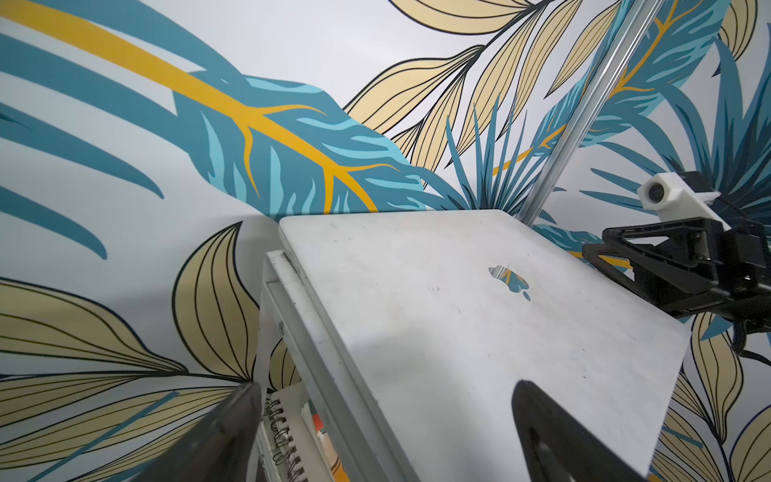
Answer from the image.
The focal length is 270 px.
the shiny apple logo L-R distance from jaws (cm; count left as positive) = -10
gripper advance to level with the shiny apple logo (cm) = 13
